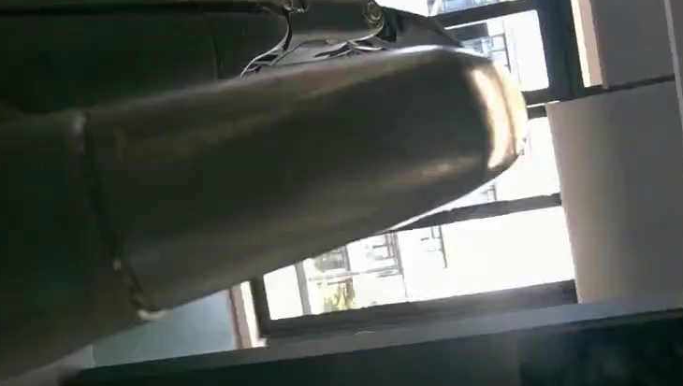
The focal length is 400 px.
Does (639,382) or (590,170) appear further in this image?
(590,170)

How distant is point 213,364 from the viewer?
35.6cm

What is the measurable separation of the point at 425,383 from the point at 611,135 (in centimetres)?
170.1

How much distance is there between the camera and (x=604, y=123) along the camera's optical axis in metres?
1.618

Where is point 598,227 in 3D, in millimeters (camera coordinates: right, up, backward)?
(1069, -144, -1628)

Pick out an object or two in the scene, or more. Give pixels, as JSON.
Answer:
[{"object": "window", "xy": [473, 247]}]

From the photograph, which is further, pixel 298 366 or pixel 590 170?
pixel 590 170

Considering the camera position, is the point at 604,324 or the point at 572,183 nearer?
the point at 604,324

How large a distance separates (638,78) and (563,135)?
0.364 m

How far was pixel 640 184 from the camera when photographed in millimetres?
1593

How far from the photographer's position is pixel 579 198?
64.60 inches

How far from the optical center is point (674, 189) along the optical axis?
1.570m

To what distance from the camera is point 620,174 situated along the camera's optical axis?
63.28 inches

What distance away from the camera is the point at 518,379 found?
31.7 cm

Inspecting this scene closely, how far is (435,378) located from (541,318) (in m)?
0.099

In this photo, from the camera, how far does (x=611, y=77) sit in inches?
63.31

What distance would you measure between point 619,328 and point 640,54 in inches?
68.94

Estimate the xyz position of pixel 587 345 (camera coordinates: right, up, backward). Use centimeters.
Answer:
(19.6, -12.2, -30.9)
